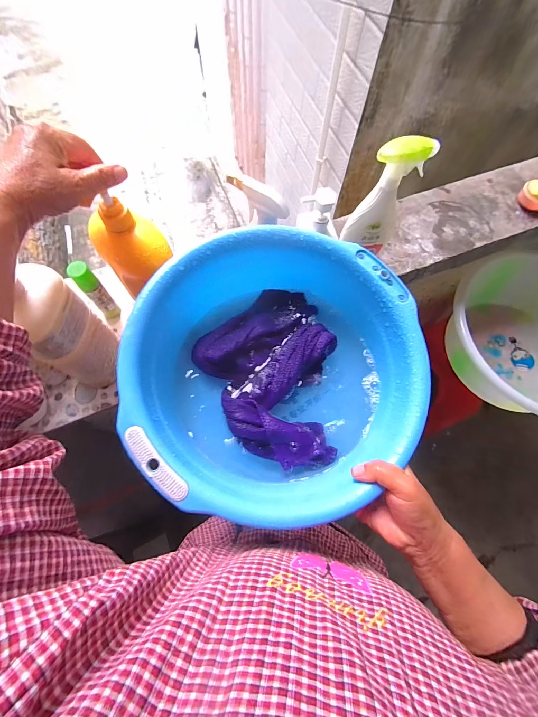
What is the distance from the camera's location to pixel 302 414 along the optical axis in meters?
0.413

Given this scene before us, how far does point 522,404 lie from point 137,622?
939 millimetres

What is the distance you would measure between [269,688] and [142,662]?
70 mm

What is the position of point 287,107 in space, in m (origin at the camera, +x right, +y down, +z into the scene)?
(0.137, -1.778, 2.242)

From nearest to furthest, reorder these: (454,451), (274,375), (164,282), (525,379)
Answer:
(164,282)
(274,375)
(525,379)
(454,451)

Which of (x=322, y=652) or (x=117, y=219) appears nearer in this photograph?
(x=322, y=652)

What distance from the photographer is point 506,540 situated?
111.1 centimetres

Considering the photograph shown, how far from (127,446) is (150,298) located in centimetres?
15.4

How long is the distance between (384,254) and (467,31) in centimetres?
146.7

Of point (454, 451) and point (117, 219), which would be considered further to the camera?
point (454, 451)

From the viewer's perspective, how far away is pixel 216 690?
0.490 ft

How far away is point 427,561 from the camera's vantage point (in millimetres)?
274

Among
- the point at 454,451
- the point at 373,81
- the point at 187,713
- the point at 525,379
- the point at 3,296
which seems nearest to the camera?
the point at 187,713

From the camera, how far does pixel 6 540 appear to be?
0.181 m

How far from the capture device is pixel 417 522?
0.878 ft

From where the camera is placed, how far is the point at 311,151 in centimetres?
225.5

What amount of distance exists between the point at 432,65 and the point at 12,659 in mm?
2163

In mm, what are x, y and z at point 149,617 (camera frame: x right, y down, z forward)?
(-82, 179, 195)

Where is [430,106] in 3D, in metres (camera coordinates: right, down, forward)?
(0.848, -1.309, 1.644)

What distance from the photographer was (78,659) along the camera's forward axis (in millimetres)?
151

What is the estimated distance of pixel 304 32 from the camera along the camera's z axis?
1.753 metres

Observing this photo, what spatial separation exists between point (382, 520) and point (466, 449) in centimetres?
123.2

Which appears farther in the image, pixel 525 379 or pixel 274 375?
pixel 525 379
